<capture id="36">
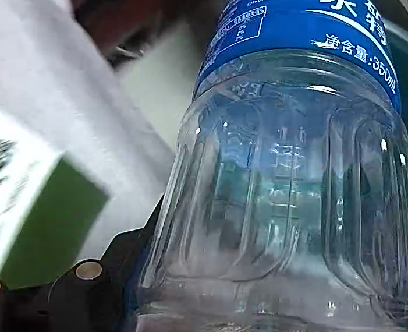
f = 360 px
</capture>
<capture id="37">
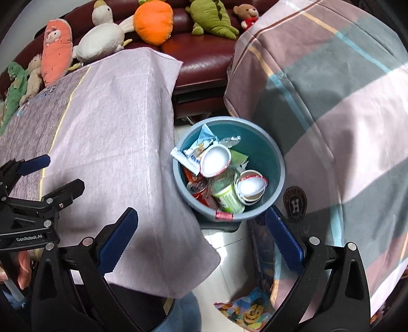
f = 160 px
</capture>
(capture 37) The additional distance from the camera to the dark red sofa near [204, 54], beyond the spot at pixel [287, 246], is 19 in.
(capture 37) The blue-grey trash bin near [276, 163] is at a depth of 12 in.
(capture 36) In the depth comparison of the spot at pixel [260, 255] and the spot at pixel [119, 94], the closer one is the spot at pixel [260, 255].
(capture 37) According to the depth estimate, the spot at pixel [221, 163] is 12 in from the camera.
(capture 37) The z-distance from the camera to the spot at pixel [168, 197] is 11 in.
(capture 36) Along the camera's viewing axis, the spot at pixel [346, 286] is 3 in out.
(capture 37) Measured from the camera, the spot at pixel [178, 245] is 8 in away.
